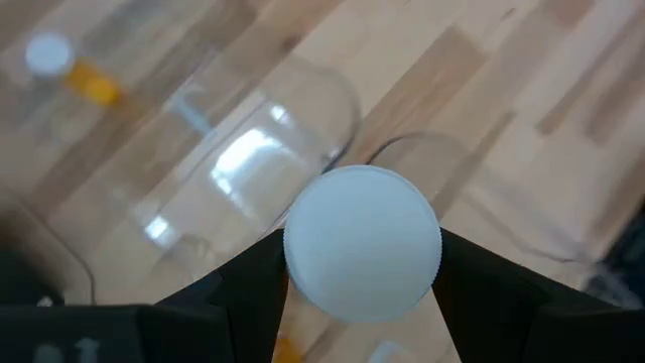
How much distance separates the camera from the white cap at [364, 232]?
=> 8.7 cm
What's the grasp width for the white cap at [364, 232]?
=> 4.1 cm
